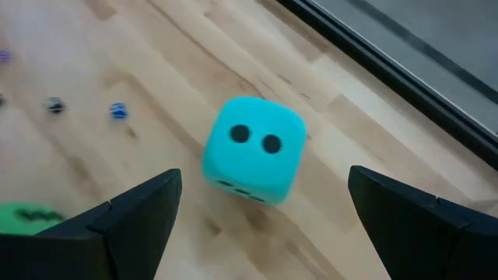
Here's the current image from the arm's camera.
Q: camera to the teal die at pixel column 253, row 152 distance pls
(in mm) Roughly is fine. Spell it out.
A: two hundred eleven millimetres
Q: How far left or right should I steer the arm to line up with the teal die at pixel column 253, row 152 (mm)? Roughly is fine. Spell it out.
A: left: six millimetres
